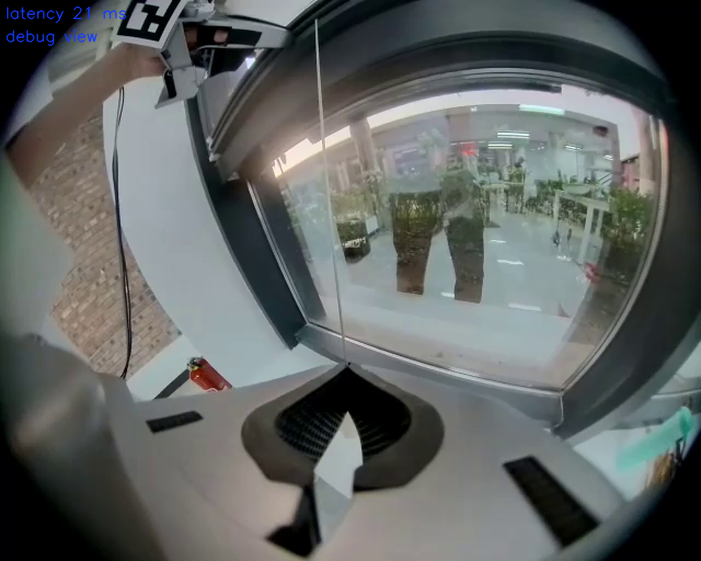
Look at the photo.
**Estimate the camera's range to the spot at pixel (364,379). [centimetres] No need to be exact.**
roughly 9 cm

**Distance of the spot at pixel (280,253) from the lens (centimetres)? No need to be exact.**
roughly 53 cm

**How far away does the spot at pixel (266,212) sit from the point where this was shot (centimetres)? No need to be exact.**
roughly 46 cm

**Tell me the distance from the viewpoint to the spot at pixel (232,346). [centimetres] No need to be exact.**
roughly 46 cm

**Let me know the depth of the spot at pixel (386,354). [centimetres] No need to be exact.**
roughly 48 cm

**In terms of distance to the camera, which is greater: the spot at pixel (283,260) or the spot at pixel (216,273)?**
the spot at pixel (283,260)

